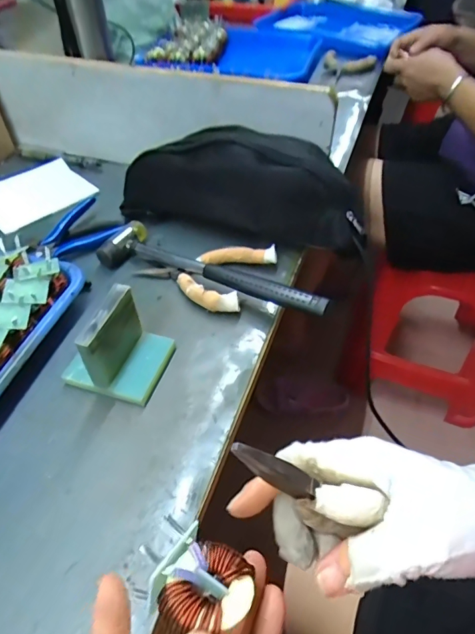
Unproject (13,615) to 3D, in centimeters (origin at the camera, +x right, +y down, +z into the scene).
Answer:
(-13.2, 17.5, 25.7)

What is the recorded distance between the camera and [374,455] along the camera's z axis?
23.4cm

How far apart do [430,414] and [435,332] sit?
0.365m

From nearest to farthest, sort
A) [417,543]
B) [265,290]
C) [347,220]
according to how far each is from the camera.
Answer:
[417,543]
[265,290]
[347,220]

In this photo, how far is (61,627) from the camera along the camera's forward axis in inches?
9.92

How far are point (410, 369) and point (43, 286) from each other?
96.5 centimetres

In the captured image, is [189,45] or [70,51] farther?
[189,45]

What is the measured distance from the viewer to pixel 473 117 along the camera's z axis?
75.2 centimetres

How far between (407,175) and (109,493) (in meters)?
0.913

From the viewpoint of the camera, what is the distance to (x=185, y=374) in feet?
1.228

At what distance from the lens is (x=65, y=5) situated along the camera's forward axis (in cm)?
70.9

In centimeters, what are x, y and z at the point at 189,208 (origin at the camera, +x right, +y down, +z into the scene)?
(-5.5, -12.4, 50.1)

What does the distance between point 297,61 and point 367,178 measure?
1.290ft

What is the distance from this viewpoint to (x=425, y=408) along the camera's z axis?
1.191 meters

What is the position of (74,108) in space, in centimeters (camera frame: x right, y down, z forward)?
(-22.4, -28.7, 60.2)

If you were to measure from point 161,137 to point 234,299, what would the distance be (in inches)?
12.23

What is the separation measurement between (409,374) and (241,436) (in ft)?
1.535

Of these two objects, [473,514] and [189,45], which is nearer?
[473,514]

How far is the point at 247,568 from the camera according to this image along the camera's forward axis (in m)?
0.197

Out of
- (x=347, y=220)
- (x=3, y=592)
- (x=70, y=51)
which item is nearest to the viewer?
(x=3, y=592)

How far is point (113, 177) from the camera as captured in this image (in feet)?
1.992

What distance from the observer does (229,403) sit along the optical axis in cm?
35.2
